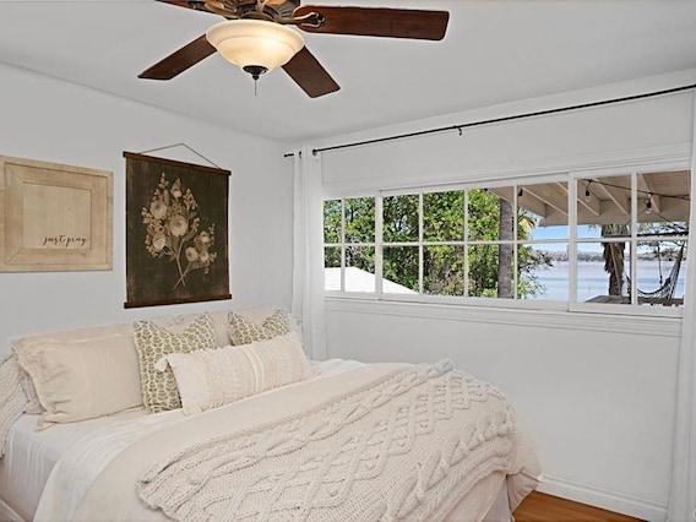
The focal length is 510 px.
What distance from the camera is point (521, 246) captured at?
3451 mm

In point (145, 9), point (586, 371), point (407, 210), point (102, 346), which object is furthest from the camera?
point (407, 210)

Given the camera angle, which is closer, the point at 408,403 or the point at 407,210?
the point at 408,403

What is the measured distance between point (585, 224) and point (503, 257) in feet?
1.86

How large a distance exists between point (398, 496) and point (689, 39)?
7.86 feet

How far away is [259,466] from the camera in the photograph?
1693 mm

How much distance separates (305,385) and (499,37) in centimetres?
194

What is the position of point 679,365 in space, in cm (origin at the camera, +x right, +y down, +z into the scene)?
(178, 56, 272)

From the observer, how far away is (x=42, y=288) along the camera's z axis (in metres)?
2.80

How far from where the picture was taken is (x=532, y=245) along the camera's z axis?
3.40 m

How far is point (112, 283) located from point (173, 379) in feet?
3.21

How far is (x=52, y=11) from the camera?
211 cm

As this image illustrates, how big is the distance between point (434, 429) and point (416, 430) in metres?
0.09

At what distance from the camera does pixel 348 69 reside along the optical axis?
2727mm

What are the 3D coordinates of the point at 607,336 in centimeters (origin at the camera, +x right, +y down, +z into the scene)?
(153, 45, 300)

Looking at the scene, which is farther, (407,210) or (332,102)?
(407,210)

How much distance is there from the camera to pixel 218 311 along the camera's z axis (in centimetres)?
356

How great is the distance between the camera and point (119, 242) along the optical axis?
3162 mm

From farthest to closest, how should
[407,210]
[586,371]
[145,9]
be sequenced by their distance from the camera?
[407,210] → [586,371] → [145,9]

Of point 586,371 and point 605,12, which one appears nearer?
point 605,12

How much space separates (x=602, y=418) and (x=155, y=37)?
314cm

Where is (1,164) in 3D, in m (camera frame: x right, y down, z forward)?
(-1.75, -0.49, 2.64)

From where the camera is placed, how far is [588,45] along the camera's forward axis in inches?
95.2
